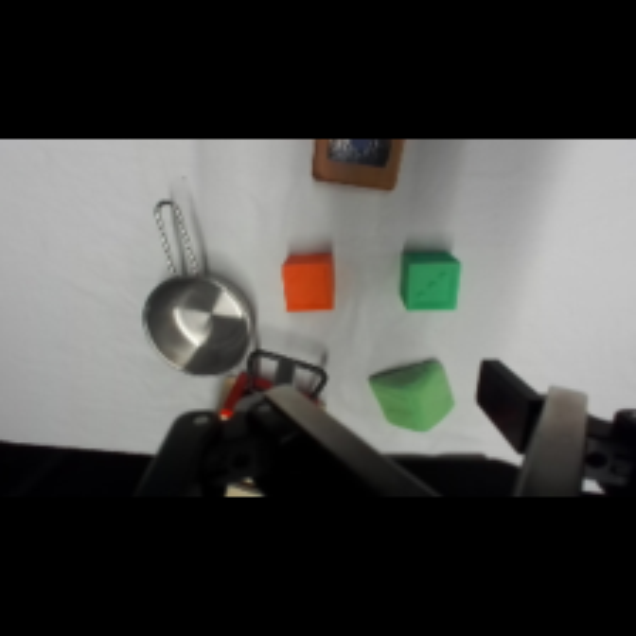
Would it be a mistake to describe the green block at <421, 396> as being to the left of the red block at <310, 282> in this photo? yes
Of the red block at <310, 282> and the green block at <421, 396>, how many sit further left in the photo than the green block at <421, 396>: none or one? one
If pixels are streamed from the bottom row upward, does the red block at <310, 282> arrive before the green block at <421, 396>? no
